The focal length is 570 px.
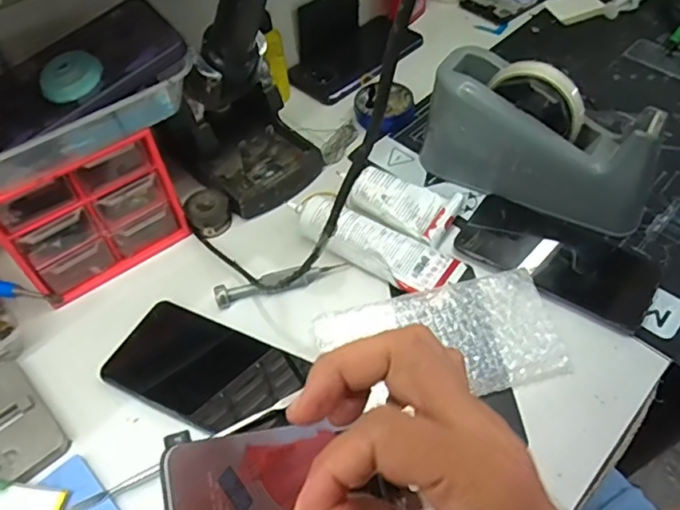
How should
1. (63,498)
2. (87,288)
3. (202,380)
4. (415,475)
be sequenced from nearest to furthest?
1. (415,475)
2. (63,498)
3. (202,380)
4. (87,288)

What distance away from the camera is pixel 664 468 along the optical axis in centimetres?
112.1

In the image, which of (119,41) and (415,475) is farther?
(119,41)

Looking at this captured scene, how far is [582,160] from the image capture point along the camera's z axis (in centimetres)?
45.8

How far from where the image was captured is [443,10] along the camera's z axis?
0.75m

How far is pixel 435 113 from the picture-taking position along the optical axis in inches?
20.04

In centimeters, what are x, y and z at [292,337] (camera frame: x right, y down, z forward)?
(-3.6, 6.4, 44.7)

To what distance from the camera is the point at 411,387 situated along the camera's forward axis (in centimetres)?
21.6

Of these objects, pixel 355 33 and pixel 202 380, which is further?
pixel 355 33

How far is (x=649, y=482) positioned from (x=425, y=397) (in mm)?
1153

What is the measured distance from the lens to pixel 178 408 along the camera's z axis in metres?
0.42

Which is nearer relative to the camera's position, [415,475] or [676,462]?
[415,475]

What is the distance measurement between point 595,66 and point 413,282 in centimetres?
38.0

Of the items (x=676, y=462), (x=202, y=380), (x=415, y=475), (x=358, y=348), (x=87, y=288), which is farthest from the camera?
(x=676, y=462)

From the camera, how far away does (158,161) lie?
17.92 inches

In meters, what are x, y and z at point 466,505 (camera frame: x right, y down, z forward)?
(0.042, 0.083, 0.187)

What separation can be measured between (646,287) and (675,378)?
35.0cm

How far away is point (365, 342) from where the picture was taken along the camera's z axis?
22.2cm

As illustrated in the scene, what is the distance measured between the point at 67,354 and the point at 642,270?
18.24 inches

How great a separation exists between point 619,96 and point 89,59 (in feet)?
1.70

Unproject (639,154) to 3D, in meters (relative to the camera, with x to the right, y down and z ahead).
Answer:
(0.232, -0.078, 0.428)

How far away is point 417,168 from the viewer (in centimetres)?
55.1

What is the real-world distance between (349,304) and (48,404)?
0.758ft
